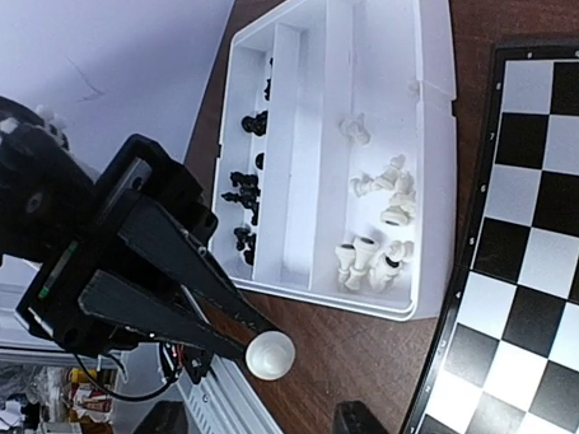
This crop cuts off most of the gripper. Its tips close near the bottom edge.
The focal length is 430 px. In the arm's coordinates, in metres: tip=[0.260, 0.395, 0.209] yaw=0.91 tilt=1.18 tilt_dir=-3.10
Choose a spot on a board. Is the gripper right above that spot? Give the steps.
Board: pixel (535, 392)
Going straight down, the gripper lands at: (543, 357)
Error right in the image ≈ -0.006 m
Error up in the image ≈ -0.019 m
Image right, in the arm's axes = (cos(yaw), sin(yaw)) = (cos(0.91), sin(0.91)) = (0.614, 0.790)
Image up, in the arm's axes = (-sin(yaw), cos(yaw)) = (-0.790, 0.614)
Move = error right · image right + error up · image up = -0.006 · (0.614, 0.790) + (-0.019) · (-0.790, 0.614) = (0.011, -0.016) m
Goal = tip + move = (0.260, 0.395) + (0.011, -0.016) = (0.271, 0.379) m
Distance to move = √(0.011² + (-0.016)²) = 0.019 m
Lined up (within 0.02 m)? 0.019 < 0.02, so yes
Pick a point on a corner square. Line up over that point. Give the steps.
Corner square: pixel (521, 141)
Going straight down, the gripper lands at: (543, 357)
Error right in the image ≈ 0.010 m (measured parallel to the ground, though from here the point appears left of the landing spot)
Error up in the image ≈ 0.119 m
Image right, in the arm's axes = (cos(yaw), sin(yaw)) = (cos(0.91), sin(0.91)) = (0.614, 0.790)
Image up, in the arm's axes = (-sin(yaw), cos(yaw)) = (-0.790, 0.614)
Move = error right · image right + error up · image up = 0.010 · (0.614, 0.790) + 0.119 · (-0.790, 0.614) = (-0.088, 0.081) m
Goal = tip + move = (0.260, 0.395) + (-0.088, 0.081) = (0.172, 0.476) m
Distance to move = √((-0.088)² + 0.081²) = 0.120 m
Already lined up (within 0.02 m)? 0.120 ≥ 0.02, so no
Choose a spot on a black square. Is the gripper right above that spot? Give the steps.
Black square: pixel (564, 196)
Going straight down, the gripper lands at: (543, 357)
Error right in the image ≈ 0.027 m
Error up in the image ≈ 0.081 m
Image right, in the arm's axes = (cos(yaw), sin(yaw)) = (cos(0.91), sin(0.91)) = (0.614, 0.790)
Image up, in the arm's axes = (-sin(yaw), cos(yaw)) = (-0.790, 0.614)
Move = error right · image right + error up · image up = 0.027 · (0.614, 0.790) + 0.081 · (-0.790, 0.614) = (-0.047, 0.071) m
Goal = tip + move = (0.260, 0.395) + (-0.047, 0.071) = (0.213, 0.466) m
Distance to move = √((-0.047)² + 0.071²) = 0.085 m
Lined up (within 0.02 m)? 0.085 ≥ 0.02, so no
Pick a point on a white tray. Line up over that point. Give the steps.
White tray: pixel (360, 43)
Going straight down, the gripper lands at: (543, 357)
Error right in the image ≈ -0.103 m
Error up in the image ≈ 0.268 m
Image right, in the arm's axes = (cos(yaw), sin(yaw)) = (cos(0.91), sin(0.91)) = (0.614, 0.790)
Image up, in the arm's axes = (-sin(yaw), cos(yaw)) = (-0.790, 0.614)
Move = error right · image right + error up · image up = -0.103 · (0.614, 0.790) + 0.268 · (-0.790, 0.614) = (-0.275, 0.083) m
Goal = tip + move = (0.260, 0.395) + (-0.275, 0.083) = (-0.015, 0.478) m
Distance to move = √((-0.275)² + 0.083²) = 0.287 m
Already lined up (within 0.02 m)? 0.287 ≥ 0.02, so no
